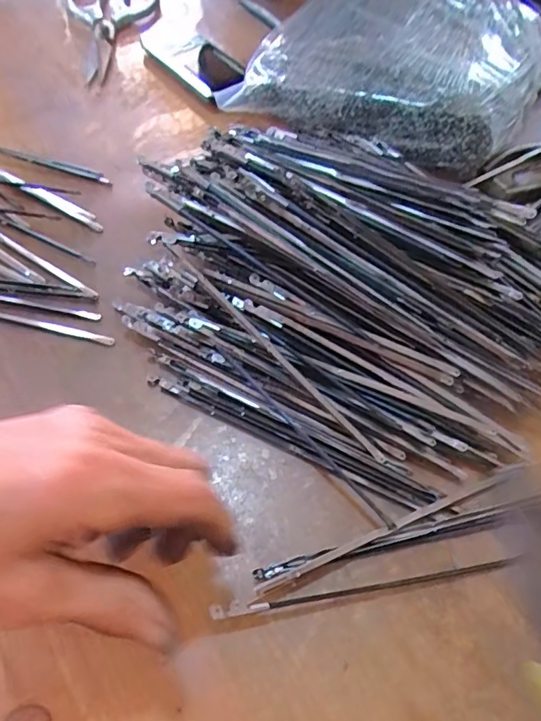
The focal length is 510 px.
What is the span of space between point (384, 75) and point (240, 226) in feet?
0.719

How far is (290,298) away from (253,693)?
0.696 ft

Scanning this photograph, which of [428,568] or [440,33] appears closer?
[428,568]

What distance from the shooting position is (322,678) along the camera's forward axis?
0.790 feet

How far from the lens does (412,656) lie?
24.9 cm

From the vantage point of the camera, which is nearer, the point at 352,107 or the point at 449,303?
the point at 449,303

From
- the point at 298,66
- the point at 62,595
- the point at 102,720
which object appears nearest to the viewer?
the point at 62,595

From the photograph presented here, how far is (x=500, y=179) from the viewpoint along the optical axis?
0.422 m

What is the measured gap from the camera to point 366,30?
1.456ft

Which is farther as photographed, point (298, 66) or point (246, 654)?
point (298, 66)

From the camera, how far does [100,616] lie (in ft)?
0.582

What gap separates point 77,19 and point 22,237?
1.049 feet

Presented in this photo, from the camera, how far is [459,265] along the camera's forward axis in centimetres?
30.6

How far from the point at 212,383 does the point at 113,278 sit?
0.112 meters

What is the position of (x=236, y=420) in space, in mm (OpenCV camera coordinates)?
(-21, 36, 309)

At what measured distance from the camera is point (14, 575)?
0.530ft

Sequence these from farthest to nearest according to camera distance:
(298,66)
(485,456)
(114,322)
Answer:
(298,66), (114,322), (485,456)

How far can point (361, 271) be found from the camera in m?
0.306

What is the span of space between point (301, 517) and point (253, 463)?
0.135 ft

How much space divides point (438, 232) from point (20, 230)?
29.5 centimetres

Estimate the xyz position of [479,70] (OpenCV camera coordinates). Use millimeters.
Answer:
(164, -227, 408)

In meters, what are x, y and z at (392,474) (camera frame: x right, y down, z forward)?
(0.070, 0.065, 0.296)

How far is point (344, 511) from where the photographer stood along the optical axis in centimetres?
28.4
